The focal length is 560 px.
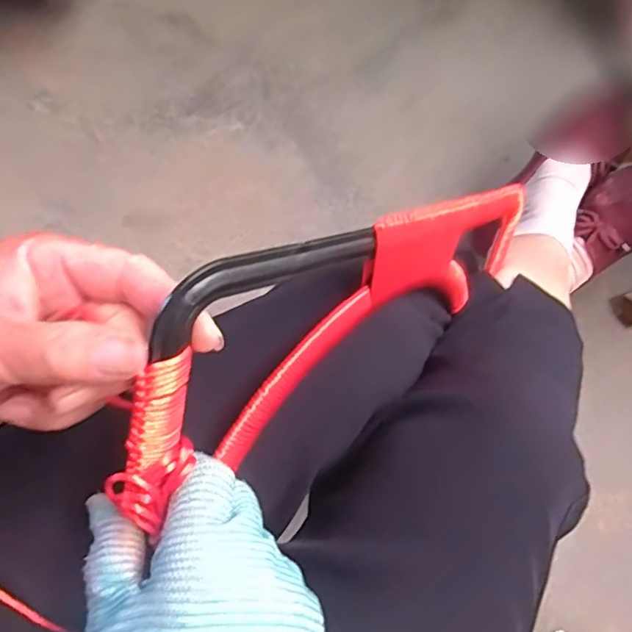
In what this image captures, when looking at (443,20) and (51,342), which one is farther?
(443,20)

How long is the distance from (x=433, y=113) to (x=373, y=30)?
17.1 cm

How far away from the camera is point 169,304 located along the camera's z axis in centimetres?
19.2

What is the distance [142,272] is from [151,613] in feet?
0.405

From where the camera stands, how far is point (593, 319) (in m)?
0.744

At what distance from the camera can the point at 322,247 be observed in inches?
9.23

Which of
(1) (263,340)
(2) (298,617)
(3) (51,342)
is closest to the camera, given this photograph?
(3) (51,342)

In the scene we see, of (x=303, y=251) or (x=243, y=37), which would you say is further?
(x=243, y=37)

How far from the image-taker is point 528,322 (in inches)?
14.81

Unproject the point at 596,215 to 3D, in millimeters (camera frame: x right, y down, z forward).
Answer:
(304, -109, 606)

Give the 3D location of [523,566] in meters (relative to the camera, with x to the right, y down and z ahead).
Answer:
(0.094, 0.114, 0.253)

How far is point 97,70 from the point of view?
0.890 meters

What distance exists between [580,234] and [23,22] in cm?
91.3

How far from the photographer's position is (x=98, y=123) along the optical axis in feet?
2.780

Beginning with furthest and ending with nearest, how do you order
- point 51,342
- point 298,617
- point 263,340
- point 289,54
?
point 289,54 > point 263,340 > point 298,617 > point 51,342

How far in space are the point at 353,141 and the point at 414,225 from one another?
563 millimetres

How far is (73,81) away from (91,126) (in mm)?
112

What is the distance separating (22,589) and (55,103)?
801 mm

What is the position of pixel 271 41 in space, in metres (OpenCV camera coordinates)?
(-0.068, -0.419, 0.852)

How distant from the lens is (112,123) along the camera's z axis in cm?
84.8

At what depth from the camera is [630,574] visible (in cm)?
63.1

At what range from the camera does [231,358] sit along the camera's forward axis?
0.290 m
